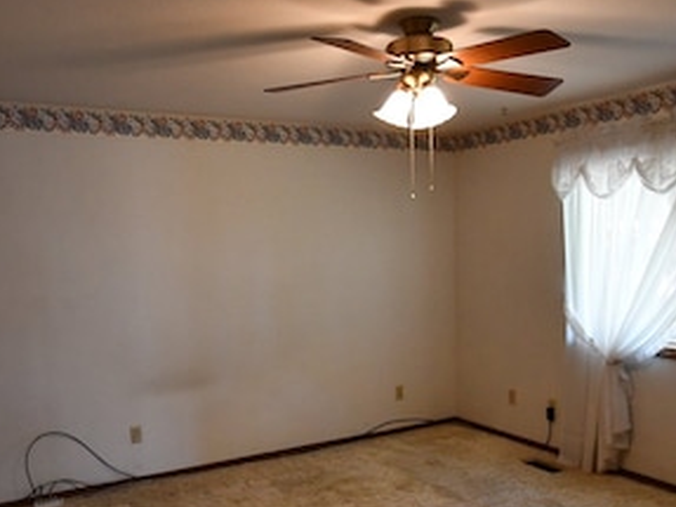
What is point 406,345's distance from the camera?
512cm

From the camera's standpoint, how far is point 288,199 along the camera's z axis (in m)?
4.63

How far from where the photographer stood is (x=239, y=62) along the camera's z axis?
3.09 m

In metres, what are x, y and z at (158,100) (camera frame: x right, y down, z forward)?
(-1.01, -0.84, 3.83)

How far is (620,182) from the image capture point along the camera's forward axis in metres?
3.94

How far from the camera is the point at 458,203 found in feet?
17.5

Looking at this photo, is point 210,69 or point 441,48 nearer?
point 441,48

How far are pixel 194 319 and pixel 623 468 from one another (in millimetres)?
2875

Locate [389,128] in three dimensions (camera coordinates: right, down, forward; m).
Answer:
(0.38, -0.89, 4.95)

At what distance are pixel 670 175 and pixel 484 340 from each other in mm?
1906

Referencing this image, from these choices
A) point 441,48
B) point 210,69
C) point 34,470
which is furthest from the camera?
point 34,470

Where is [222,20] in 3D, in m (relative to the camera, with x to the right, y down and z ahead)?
(-0.43, -0.84, 2.54)

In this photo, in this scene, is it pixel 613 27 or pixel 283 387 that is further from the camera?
pixel 283 387

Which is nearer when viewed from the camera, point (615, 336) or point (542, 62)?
point (542, 62)

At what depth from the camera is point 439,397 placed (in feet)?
17.3

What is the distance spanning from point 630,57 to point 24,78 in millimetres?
2884

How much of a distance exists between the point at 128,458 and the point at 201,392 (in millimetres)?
609

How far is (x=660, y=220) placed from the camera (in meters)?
3.79

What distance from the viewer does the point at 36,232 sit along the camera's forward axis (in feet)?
12.6

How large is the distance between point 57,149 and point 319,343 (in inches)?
83.1

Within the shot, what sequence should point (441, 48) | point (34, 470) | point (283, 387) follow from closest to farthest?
point (441, 48) → point (34, 470) → point (283, 387)

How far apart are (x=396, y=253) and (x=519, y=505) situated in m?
2.15

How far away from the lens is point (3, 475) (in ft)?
12.1
